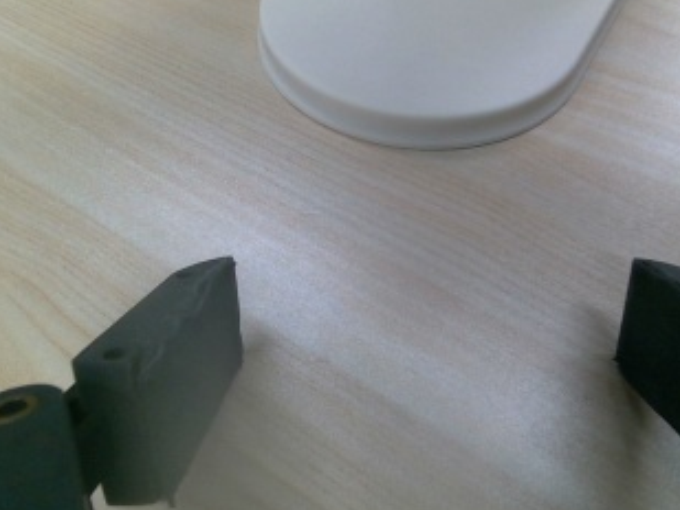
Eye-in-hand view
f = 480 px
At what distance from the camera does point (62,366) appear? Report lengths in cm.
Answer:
11.7 cm.
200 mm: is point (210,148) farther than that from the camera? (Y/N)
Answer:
N.
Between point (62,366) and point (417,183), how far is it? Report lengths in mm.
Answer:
98 mm.
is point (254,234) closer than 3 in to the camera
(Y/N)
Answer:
N.
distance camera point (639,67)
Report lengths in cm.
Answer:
14.0 cm.
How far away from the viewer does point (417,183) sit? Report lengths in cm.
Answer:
13.3 cm.
